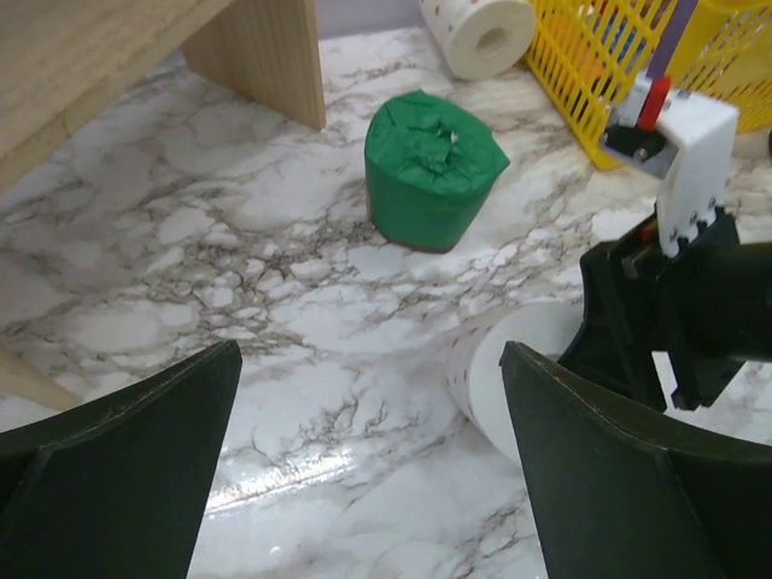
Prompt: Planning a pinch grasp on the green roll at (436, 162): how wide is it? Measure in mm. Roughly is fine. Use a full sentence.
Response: The span of the green roll at (436, 162) from edge to edge is 118 millimeters.

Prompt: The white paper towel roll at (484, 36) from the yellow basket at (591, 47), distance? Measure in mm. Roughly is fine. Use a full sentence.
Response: The estimated distance from the yellow basket at (591, 47) to the white paper towel roll at (484, 36) is 132 millimeters.

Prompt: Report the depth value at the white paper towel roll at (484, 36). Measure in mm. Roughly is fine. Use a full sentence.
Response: The range from the camera to the white paper towel roll at (484, 36) is 553 millimeters.

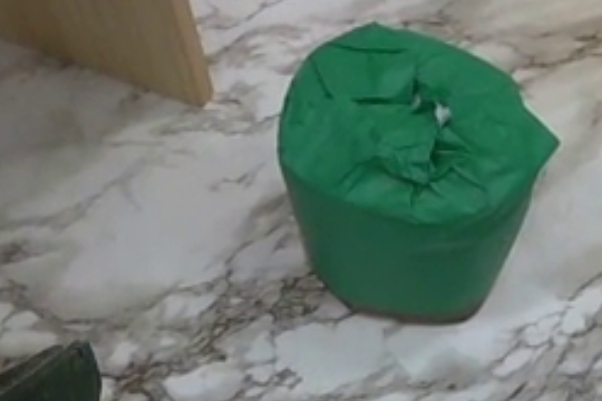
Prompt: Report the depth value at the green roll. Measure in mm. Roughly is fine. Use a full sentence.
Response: The range from the camera to the green roll is 400 millimeters.

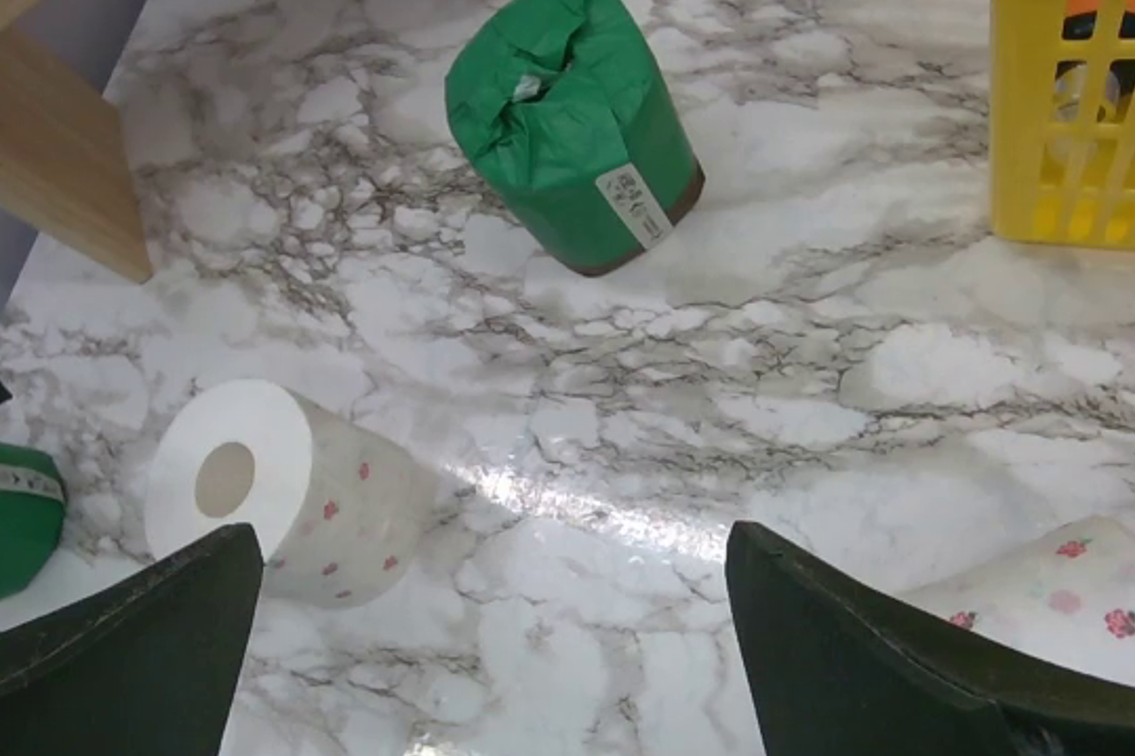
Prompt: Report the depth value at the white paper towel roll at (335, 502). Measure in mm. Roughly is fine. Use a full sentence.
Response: The range from the camera to the white paper towel roll at (335, 502) is 412 millimeters.

